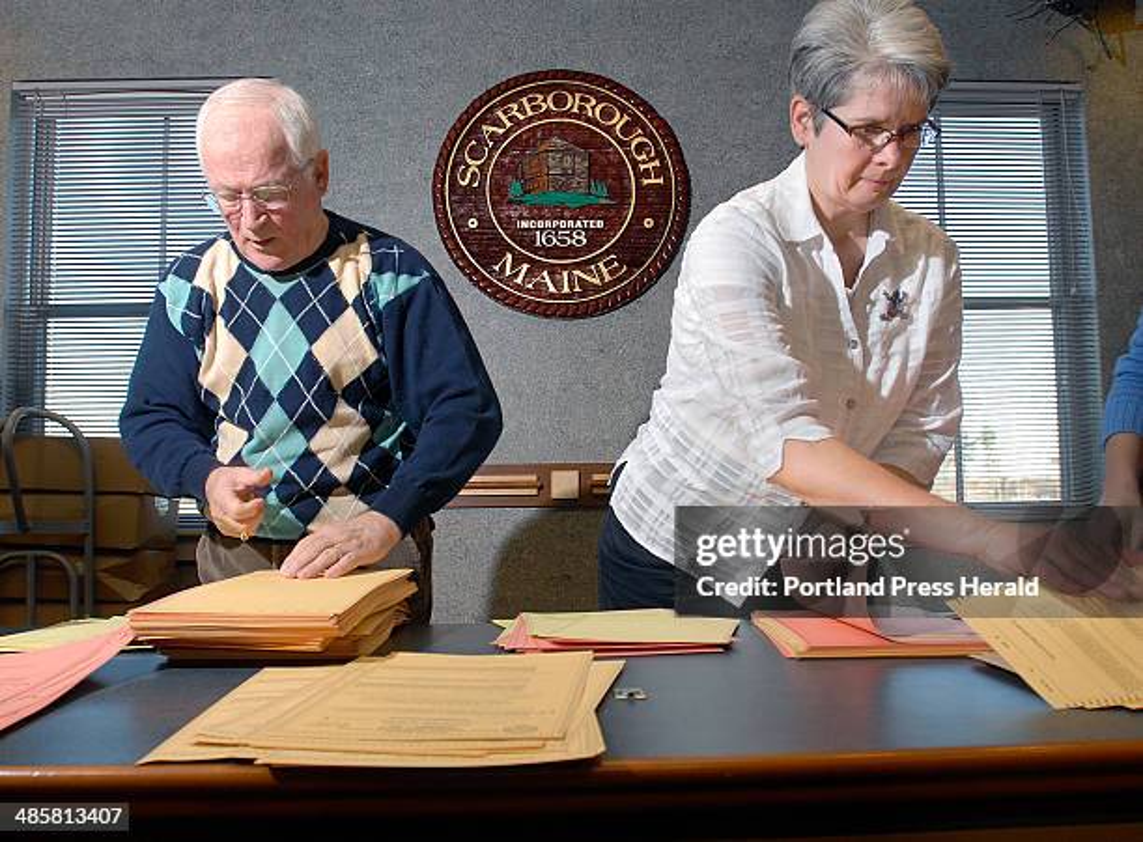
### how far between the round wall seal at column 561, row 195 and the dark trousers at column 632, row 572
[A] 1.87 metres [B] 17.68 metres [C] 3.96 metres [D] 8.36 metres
A

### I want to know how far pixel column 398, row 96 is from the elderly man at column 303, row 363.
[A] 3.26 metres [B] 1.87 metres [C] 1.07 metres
B

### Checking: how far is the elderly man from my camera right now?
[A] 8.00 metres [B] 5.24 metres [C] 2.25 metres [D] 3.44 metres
C

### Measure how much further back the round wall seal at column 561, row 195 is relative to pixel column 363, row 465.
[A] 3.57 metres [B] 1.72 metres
B

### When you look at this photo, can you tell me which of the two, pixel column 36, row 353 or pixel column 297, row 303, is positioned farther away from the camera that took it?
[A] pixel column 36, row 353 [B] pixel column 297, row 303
A

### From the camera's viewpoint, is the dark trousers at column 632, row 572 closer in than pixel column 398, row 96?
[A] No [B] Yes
B

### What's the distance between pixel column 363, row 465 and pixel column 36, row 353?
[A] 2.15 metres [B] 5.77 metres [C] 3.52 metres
A

